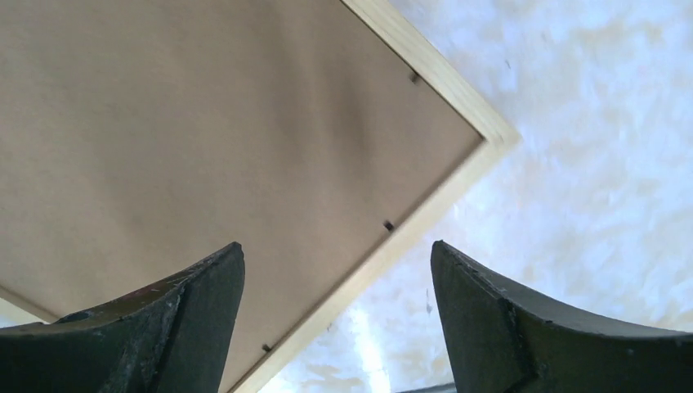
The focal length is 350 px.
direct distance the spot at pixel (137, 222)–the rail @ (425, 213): 0.200 m.
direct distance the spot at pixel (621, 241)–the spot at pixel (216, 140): 0.295 m.
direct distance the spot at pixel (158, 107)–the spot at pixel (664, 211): 0.349 m.
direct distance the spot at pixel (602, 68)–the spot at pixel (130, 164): 0.302 m.
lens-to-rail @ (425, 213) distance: 0.248 m.
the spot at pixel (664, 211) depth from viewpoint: 0.247 m.
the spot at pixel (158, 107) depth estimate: 0.216 m.
